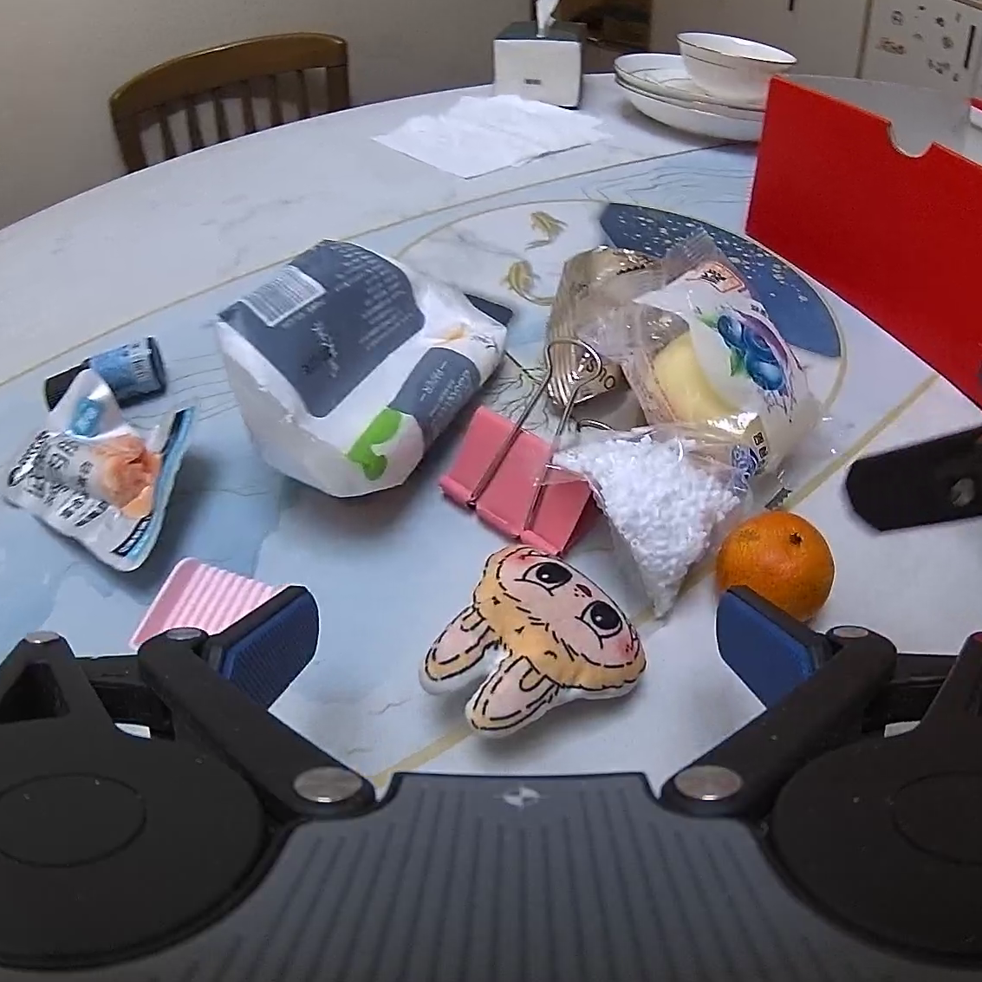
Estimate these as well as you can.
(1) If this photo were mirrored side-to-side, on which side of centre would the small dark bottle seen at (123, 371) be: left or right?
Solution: right
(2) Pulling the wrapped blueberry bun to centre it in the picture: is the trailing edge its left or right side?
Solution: right
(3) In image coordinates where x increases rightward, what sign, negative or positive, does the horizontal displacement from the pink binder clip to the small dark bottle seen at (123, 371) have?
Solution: negative
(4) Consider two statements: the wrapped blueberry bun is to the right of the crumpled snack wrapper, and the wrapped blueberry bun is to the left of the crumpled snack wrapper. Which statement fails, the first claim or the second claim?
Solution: the second claim
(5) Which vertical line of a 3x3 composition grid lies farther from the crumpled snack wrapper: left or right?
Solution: right
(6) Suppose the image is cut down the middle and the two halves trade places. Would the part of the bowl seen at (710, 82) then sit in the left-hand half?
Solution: yes
